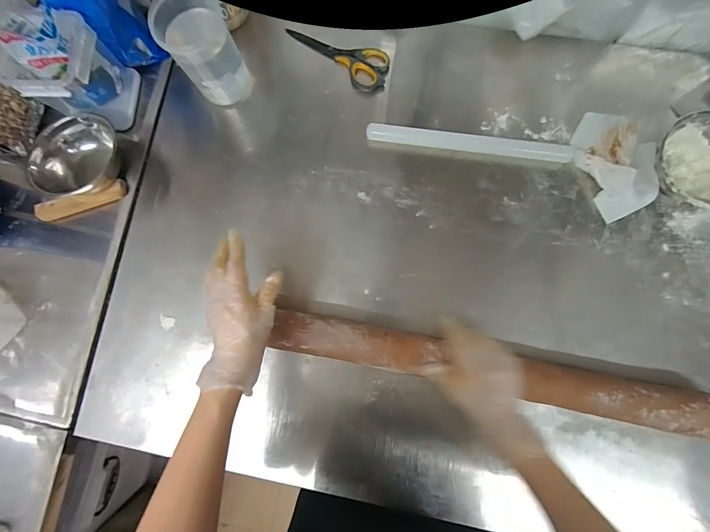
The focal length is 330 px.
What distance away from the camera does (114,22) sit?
0.493 meters

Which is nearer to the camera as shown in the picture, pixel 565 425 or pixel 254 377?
pixel 254 377

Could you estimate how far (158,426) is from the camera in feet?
1.710

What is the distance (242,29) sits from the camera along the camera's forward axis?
59.7 centimetres

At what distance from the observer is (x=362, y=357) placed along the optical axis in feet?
1.527

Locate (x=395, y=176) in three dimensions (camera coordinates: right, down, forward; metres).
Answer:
(0.066, -0.148, 0.538)

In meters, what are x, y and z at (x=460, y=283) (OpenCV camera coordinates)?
(0.165, 0.028, 0.512)

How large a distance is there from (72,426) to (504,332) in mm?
693

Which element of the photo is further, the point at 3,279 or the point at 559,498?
the point at 3,279

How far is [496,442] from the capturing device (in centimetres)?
41.7

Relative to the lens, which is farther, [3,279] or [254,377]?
[3,279]

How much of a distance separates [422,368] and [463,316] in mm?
111

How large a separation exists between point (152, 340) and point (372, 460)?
396 mm

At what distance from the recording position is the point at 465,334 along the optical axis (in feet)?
1.595

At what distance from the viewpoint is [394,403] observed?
1.642 ft

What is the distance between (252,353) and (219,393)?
51 millimetres

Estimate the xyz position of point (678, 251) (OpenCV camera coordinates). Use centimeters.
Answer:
(49.9, -2.2, 50.5)

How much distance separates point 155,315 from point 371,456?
1.339ft

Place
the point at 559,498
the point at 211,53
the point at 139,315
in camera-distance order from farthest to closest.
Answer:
the point at 139,315 > the point at 211,53 > the point at 559,498

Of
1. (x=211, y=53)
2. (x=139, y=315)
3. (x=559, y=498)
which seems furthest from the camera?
(x=139, y=315)

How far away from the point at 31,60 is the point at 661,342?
1016 mm

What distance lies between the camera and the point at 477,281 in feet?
1.668

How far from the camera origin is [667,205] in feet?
1.684
